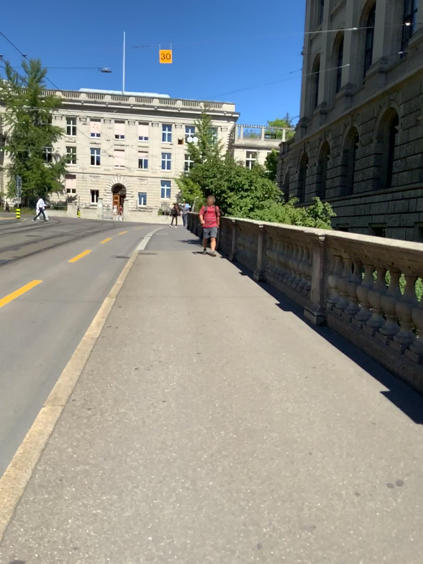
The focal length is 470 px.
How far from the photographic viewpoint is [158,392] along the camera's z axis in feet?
11.1

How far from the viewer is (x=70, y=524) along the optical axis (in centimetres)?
201

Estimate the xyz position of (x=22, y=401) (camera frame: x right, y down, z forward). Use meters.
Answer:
(-1.37, 0.87, 3.37)

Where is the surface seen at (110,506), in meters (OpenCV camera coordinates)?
(-0.47, 1.03, 2.13)

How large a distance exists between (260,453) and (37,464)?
120 centimetres

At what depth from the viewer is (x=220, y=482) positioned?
234 cm

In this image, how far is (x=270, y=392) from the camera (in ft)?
11.3

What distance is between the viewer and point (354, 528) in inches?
79.2

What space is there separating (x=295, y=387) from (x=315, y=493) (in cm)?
129

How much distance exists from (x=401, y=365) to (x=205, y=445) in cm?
184

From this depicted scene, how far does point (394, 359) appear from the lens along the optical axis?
3797mm

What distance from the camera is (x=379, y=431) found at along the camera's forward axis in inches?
112

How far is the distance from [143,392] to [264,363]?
115 cm

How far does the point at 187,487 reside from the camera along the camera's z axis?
2293 millimetres

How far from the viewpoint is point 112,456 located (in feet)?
8.37

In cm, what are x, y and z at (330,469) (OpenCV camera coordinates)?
(62, 99, 245)
